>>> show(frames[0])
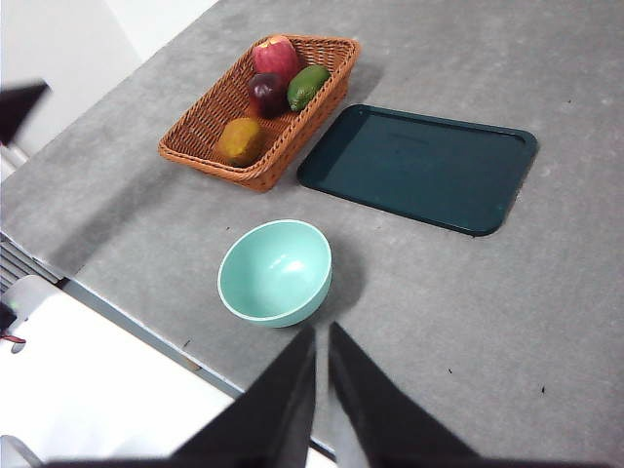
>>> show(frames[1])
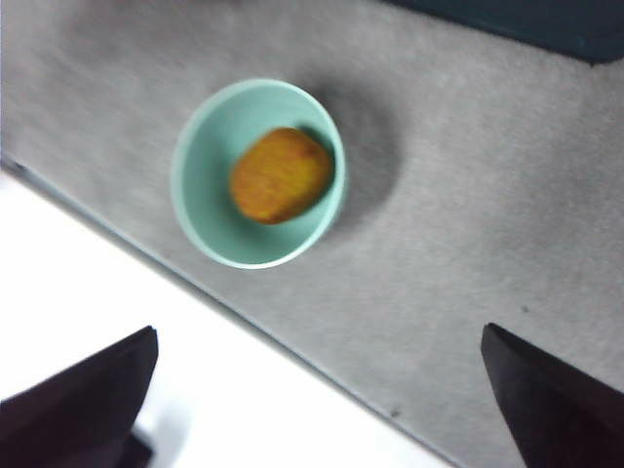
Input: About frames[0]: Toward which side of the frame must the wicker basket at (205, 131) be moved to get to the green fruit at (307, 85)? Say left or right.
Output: right
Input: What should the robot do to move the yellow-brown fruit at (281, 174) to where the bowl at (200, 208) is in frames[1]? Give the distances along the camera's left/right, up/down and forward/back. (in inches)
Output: left: 2.3 / down: 0.8 / forward: 0.9
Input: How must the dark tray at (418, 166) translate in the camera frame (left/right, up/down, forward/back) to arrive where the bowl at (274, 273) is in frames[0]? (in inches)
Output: left: 6.8 / down: 5.0 / back: 2.2
